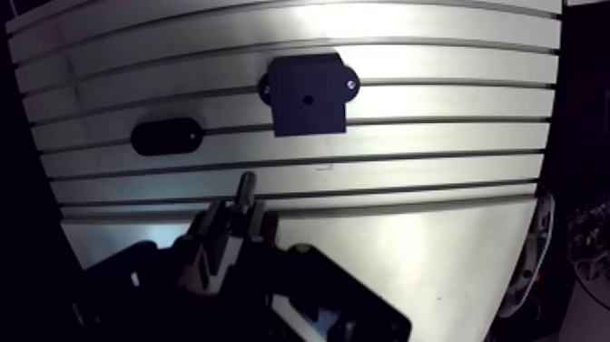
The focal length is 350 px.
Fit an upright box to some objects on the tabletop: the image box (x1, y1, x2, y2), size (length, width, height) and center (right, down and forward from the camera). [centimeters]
- black oval plastic part: [131, 117, 204, 156], [10.2, 4.1, 2.5], [-17.8, -4.5, 42.3] cm

